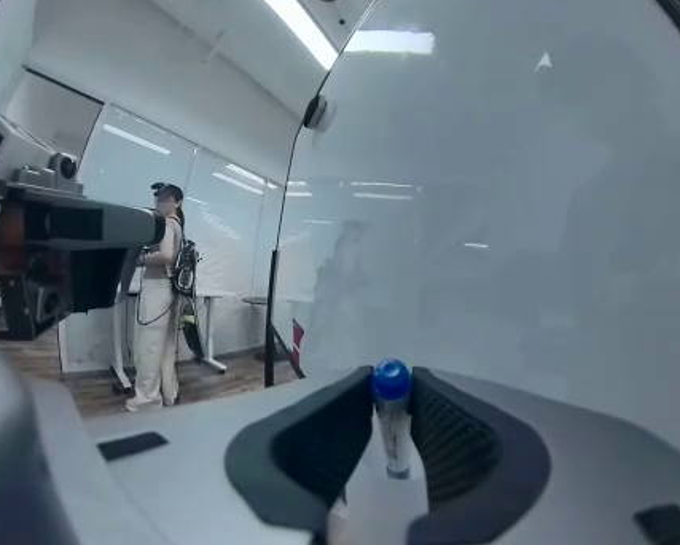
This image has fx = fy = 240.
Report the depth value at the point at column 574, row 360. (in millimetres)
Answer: 78 mm
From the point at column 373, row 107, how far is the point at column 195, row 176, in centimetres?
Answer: 287.3 cm
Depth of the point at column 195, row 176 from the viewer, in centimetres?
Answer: 248.2 cm
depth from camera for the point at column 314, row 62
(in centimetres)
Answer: 219.5 cm
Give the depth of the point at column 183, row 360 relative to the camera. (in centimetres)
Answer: 247.3 cm
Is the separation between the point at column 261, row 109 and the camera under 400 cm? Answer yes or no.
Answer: Yes
